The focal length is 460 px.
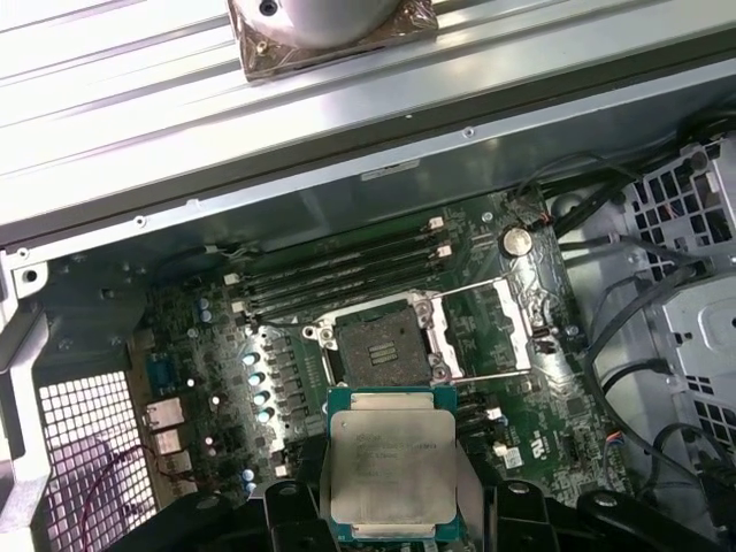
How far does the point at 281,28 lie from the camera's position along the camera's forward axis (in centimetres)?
34.4

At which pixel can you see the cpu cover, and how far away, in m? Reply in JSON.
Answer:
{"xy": [514, 314], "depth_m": 0.325}

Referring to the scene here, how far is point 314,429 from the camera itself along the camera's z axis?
1.057 ft

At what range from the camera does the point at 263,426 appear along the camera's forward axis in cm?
32.2

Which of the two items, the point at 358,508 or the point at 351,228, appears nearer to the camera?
the point at 358,508

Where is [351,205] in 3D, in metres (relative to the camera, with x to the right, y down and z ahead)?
(-0.008, -0.045, 0.273)

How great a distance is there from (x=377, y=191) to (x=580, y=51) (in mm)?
230

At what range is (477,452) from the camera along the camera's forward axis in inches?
5.49

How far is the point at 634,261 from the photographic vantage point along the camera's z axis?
1.105 feet

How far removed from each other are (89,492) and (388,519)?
6.63 inches

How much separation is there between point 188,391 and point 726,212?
351 mm

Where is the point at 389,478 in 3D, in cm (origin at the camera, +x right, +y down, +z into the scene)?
(0.8, 6.7, 15.5)

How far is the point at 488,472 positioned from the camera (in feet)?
0.412

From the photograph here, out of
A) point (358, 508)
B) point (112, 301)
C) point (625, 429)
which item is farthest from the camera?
point (625, 429)

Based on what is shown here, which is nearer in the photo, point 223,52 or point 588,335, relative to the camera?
point 588,335

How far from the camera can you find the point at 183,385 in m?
0.323

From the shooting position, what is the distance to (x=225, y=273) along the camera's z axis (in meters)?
0.332

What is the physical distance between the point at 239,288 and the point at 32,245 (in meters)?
0.143
